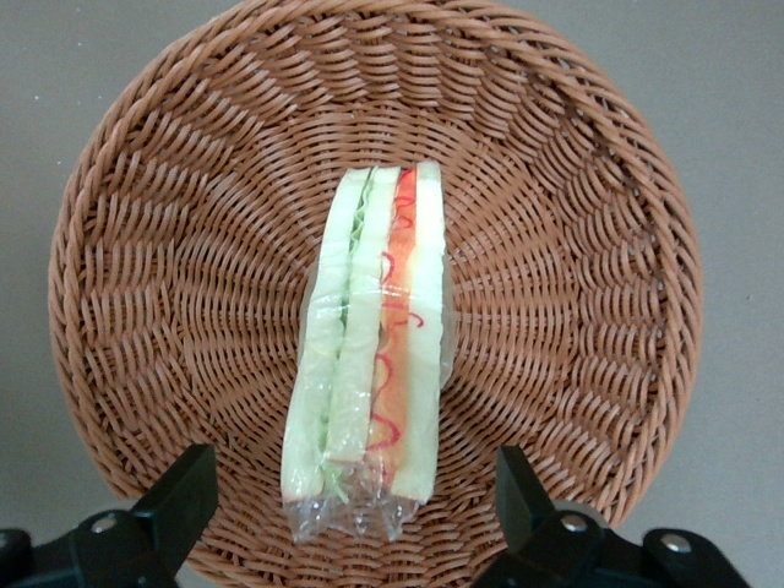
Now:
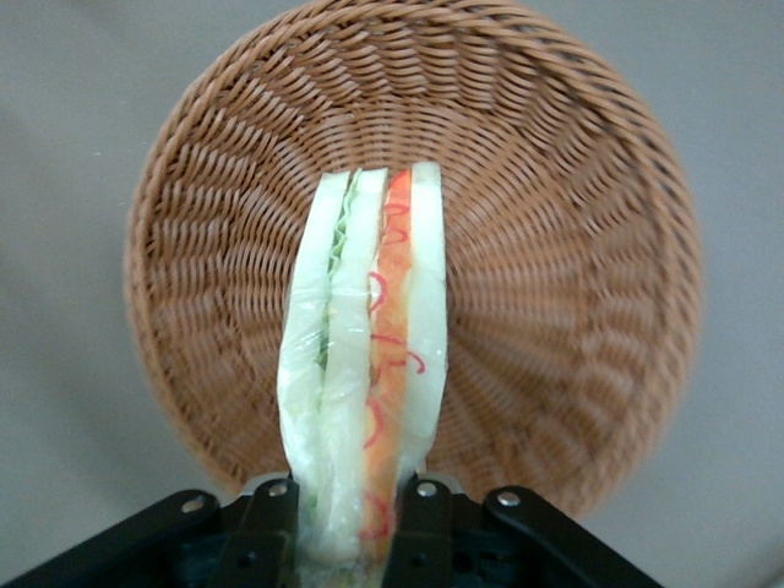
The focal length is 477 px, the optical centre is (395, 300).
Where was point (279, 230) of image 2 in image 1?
[249, 228]
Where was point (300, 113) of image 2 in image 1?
[294, 102]
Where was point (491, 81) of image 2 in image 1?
[512, 110]
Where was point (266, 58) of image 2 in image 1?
[269, 32]
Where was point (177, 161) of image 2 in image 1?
[140, 128]
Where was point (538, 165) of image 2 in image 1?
[543, 209]
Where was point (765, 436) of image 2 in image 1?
[714, 513]
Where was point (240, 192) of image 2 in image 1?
[209, 177]
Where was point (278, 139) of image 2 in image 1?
[264, 125]
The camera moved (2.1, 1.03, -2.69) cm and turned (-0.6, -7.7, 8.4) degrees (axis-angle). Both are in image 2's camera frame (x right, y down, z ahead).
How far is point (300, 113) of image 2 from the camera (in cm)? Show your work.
Match in image 1: (294, 102)
Lens distortion: small
With the camera's turn undone = (294, 102) rotated by (0.6, 7.7, -8.4) degrees = (332, 113)
Shift in x = 332 - 300 = 32 px
Pixels from centre = 332 - 395 = -63 px
Depth = (focal length × move right - pixels from centre × move ahead) / shift = (477 × 2.1 - (-63) × (-2.69)) / 32 = (1001.7 - 169.47) / 32 = 832.23 / 32 = 26.0 cm
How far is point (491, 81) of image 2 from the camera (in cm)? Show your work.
Match in image 1: (512, 110)
Lens distortion: small
With the camera's turn undone = (512, 110) rotated by (0.6, 7.7, -8.4) degrees = (552, 76)
Shift in x = 552 - 491 = 61 px
Pixels from centre = 552 - 395 = 157 px
Depth = (focal length × move right - pixels from centre × move ahead) / shift = (477 × 2.1 - 157 × (-2.69)) / 61 = (1001.7 - (-422.33)) / 61 = 1424.03 / 61 = 23.3 cm
